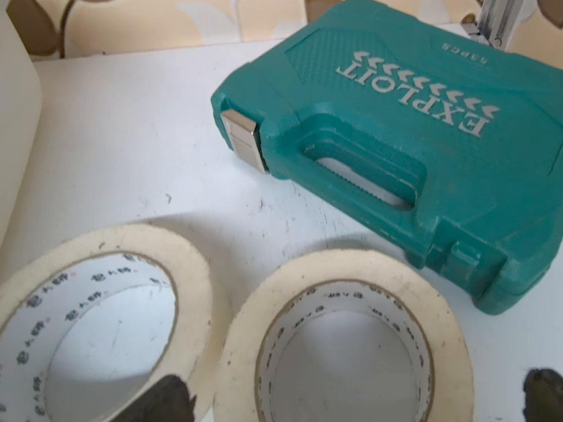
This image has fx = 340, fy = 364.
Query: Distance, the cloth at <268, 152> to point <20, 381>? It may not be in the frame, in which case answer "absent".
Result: absent
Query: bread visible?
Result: nope
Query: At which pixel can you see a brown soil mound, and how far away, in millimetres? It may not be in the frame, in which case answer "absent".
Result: absent
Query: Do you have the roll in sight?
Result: yep
